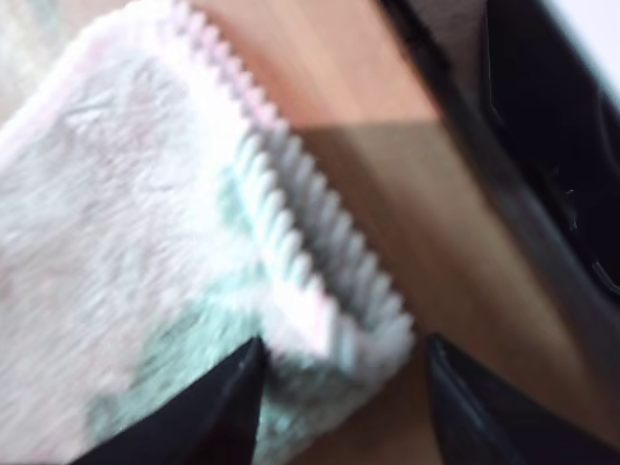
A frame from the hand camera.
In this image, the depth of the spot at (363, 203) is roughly 147 millimeters.
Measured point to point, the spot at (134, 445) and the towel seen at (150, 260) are 84 millimeters apart.
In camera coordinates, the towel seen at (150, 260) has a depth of 165 millimeters.
